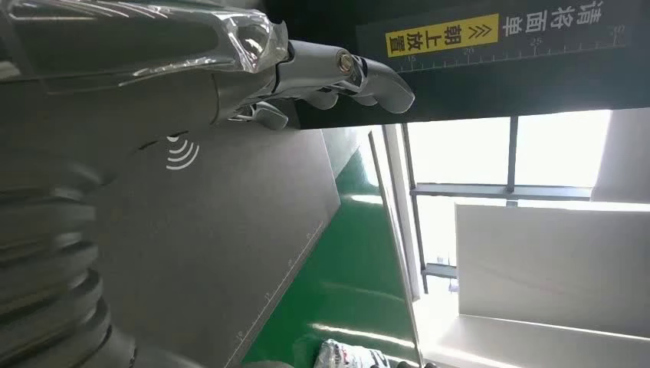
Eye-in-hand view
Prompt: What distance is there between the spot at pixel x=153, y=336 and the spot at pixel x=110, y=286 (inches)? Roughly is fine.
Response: 2 inches.

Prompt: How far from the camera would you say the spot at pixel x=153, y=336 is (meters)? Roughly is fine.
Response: 0.22 meters.

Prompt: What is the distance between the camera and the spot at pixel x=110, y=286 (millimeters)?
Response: 193 millimeters.

